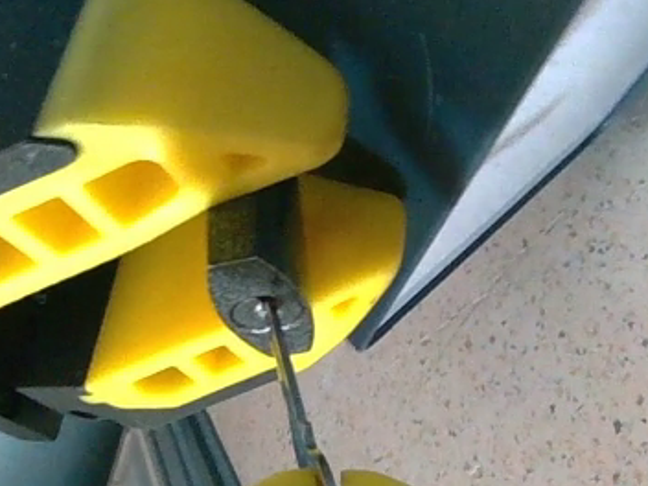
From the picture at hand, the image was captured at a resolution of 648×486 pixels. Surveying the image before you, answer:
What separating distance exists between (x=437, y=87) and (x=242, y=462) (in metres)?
0.412

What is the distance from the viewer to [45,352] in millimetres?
137

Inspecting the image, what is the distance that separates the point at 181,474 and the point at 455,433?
330 mm

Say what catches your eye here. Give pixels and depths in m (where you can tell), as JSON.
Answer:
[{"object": "key", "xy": [297, 411]}, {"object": "padlock", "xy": [258, 288], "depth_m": 0.100}]

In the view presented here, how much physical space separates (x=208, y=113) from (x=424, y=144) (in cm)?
3.7

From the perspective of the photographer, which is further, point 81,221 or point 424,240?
point 424,240

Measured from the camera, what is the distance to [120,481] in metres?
0.707

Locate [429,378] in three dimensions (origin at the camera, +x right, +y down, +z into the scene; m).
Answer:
(0.047, 0.060, 0.321)

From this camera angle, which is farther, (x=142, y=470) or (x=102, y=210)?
(x=142, y=470)

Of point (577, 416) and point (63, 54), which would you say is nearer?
point (63, 54)

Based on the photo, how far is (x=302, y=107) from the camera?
0.096 meters

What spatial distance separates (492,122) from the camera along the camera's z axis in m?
0.097

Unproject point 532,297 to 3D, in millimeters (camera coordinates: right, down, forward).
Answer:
(80, 21, 275)

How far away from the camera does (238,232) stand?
0.318 ft

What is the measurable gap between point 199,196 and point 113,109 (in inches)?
0.68

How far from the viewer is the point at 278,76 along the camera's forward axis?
0.097 m

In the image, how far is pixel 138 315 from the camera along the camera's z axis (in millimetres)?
131

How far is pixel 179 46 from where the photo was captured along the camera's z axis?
0.301 ft
